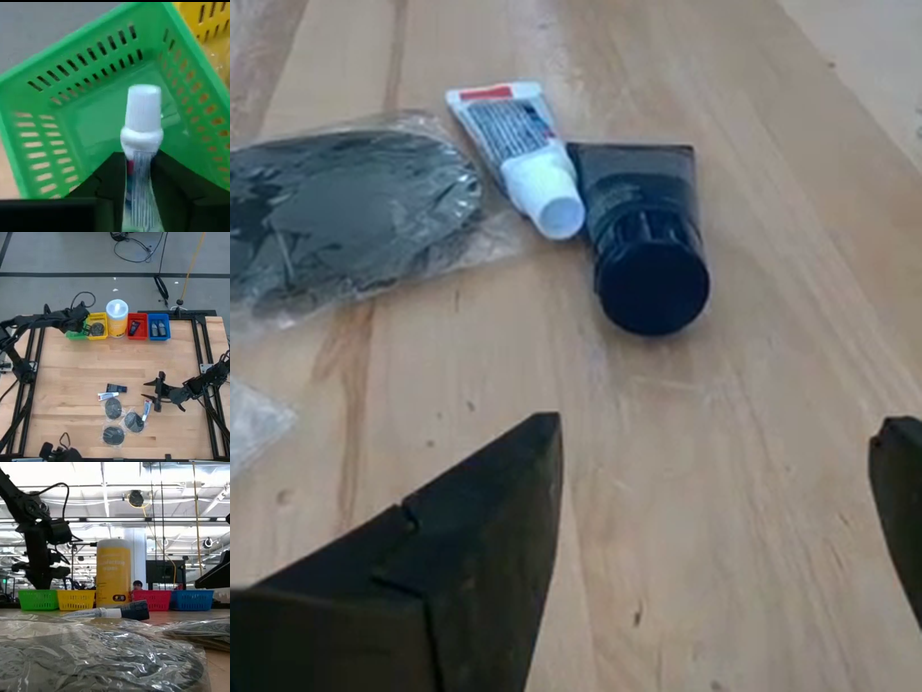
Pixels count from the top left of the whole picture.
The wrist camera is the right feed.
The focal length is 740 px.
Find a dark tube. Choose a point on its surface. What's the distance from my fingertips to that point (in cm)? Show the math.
Where the fingertips would meet: pixel (715, 442), depth ≈ 10.9 cm
Dark tube: pixel (640, 233), depth ≈ 19.3 cm
Ahead = object depth − fingertip depth = 19.3 − 10.9 = 8.4 cm
Right of the fingertips ≈ -1.1 cm
Down from the fingertips ≈ -4.0 cm
Total distance = √(ahead² + right² + down²) = √(8.4² + (-1.1)² + (-4.0)²) = 9.4 cm
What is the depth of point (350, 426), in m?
0.176
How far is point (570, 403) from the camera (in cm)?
18.4
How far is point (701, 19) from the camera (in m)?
0.367
